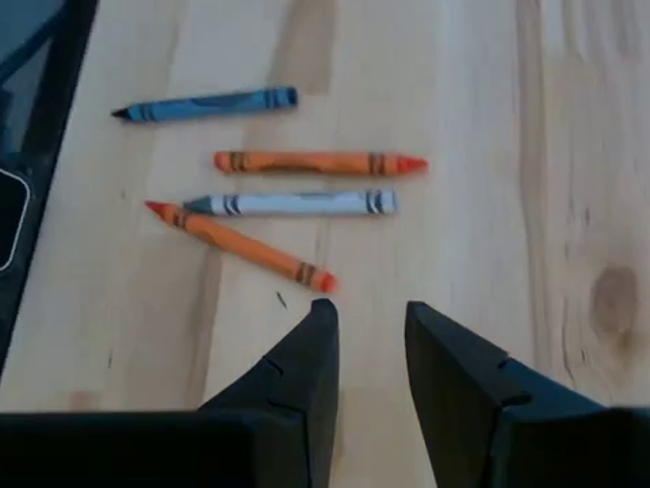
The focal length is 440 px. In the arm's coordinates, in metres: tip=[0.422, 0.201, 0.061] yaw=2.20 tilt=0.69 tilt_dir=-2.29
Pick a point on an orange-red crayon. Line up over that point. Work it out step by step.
Orange-red crayon: at (197, 224)
Where the gripper would land: (391, 342)
Offset right in the image ≈ -0.082 m
Offset up in the image ≈ 0.051 m
Image right, in the arm's axes = (cos(yaw), sin(yaw)) = (cos(2.20), sin(2.20)) = (-0.589, 0.808)
Image up, in the arm's axes = (-sin(yaw), cos(yaw)) = (-0.808, -0.589)
Move = offset right * image right + offset up * image up = -0.082 * (-0.589, 0.808) + 0.051 * (-0.808, -0.589) = (0.007, -0.096) m
Target = tip + move = (0.422, 0.201) + (0.007, -0.096) = (0.429, 0.105) m
Length of the move = sqrt(0.007^2 + (-0.096)^2) = 0.096 m
Lined up before the move (within 0.02 m)? 0.096 >= 0.02, so no
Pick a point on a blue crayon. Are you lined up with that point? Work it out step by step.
Blue crayon: at (271, 99)
Where the gripper would land: (391, 342)
Offset right in the image ≈ -0.049 m
Offset up in the image ≈ 0.108 m
Image right, in the arm's axes = (cos(yaw), sin(yaw)) = (cos(2.20), sin(2.20)) = (-0.589, 0.808)
Image up, in the arm's axes = (-sin(yaw), cos(yaw)) = (-0.808, -0.589)
Move = offset right * image right + offset up * image up = -0.049 * (-0.589, 0.808) + 0.108 * (-0.808, -0.589) = (-0.058, -0.103) m
Target = tip + move = (0.422, 0.201) + (-0.058, -0.103) = (0.364, 0.098) m
Length of the move = sqrt((-0.058)^2 + (-0.103)^2) = 0.118 m
Lined up (within 0.02 m)? 0.118 >= 0.02, so no
